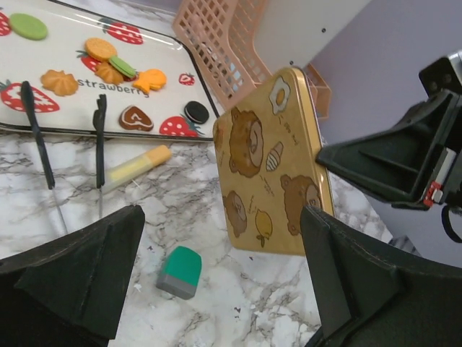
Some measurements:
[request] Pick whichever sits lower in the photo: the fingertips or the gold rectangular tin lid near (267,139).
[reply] The fingertips are lower in the photo.
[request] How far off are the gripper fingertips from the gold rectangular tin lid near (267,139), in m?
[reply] The fingertips are 0.162 metres from the gold rectangular tin lid.
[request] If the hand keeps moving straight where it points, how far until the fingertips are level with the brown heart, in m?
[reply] 0.249 metres forward.
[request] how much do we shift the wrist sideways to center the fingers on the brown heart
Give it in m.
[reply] Maybe 0.139 metres to the left.
